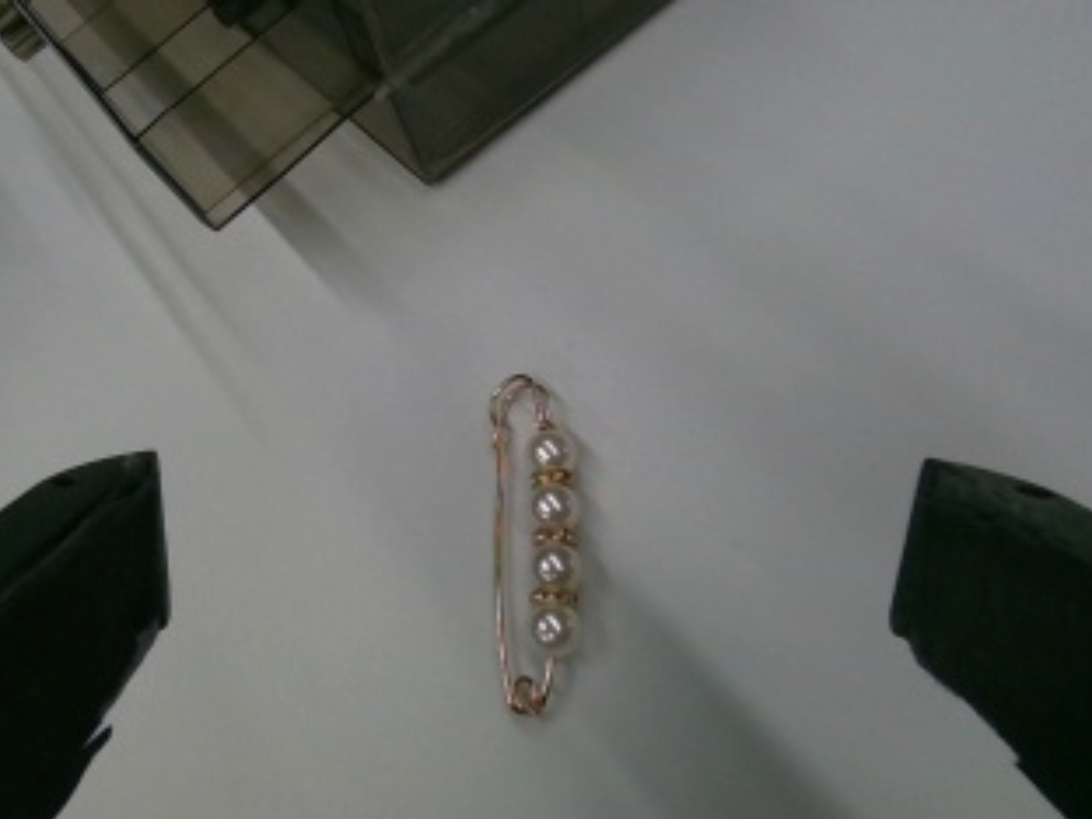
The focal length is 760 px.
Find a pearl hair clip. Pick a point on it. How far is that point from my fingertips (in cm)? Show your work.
Where the fingertips would meet: pixel (510, 464), depth: about 11.2 cm
Pearl hair clip: pixel (551, 449), depth: about 17.3 cm
Forward = object depth - fingertip depth = 17.3 - 11.2 = 6.1 cm
Right of the fingertips: about 1.4 cm
Down from the fingertips: about 0.0 cm
Total distance = sqrt(forward^2 + right^2 + down^2) = sqrt(6.1^2 + 1.4^2 + 0.0^2) = 6.3 cm
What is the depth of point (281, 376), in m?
0.210
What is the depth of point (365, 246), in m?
0.222
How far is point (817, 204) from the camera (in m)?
0.188
